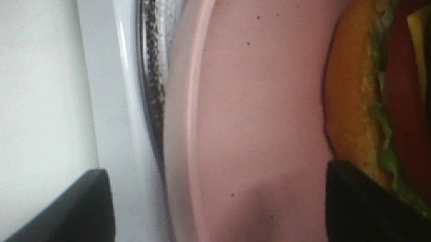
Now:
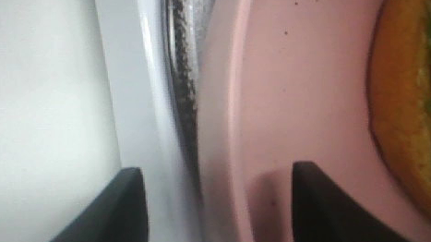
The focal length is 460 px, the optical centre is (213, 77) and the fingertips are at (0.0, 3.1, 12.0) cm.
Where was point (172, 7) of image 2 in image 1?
[145, 20]
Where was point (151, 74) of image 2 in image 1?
[126, 78]
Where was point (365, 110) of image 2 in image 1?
[321, 114]
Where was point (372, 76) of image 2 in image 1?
[326, 83]
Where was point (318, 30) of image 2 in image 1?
[279, 42]
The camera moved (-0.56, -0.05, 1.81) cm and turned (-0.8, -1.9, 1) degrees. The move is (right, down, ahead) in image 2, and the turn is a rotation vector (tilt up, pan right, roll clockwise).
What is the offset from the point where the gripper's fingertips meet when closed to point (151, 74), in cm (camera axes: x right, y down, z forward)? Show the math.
Same point in image 1: (126, 78)
Lens distortion: small
Without the rotation = (126, 78) rotated by (0.8, 1.9, -1) degrees = (142, 73)
Shift in x = 142 - 151 = -9 px, too small to triangulate
Depth by eye ≈ 13.0 cm
Right of the camera = (x - centre x) × depth / focal length = (151 - 213) × 13.0 / 460 = -1.8 cm
Down from the camera = (y - centre y) × depth / focal length = (74 - 77) × 13.0 / 460 = -0.1 cm
Offset = (right, down, depth) - fingertips = (-1.8, -0.1, 13.0) - (0.0, 3.1, 12.0) = (-1.8, -3.2, 1.0) cm
If I closed now, would that point be between the fingertips? no
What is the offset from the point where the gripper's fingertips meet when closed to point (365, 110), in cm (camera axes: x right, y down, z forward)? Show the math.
Same point in image 1: (321, 114)
Lens distortion: small
Without the rotation = (321, 114) rotated by (0.8, 1.9, -1) degrees = (338, 106)
Shift in x = 338 - 365 = -27 px
Pixels from centre = 338 - 213 = 125 px
Depth = (focal length × move right - pixels from centre × move ahead) / shift = (460 × (-0.56) - 125 × 1.81) / (-27) = (-257.6 - 226.25) / (-27) = -483.85 / (-27) = 17.9 cm
Right of the camera = (x - centre x) × depth / focal length = (365 - 213) × 17.9 / 460 = 5.9 cm
Down from the camera = (y - centre y) × depth / focal length = (110 - 77) × 17.9 / 460 = 1.3 cm
Offset = (right, down, depth) - fingertips = (5.9, 1.3, 17.9) - (0.0, 3.1, 12.0) = (5.9, -1.8, 5.9) cm
If I closed now, would that point be between the fingertips? no
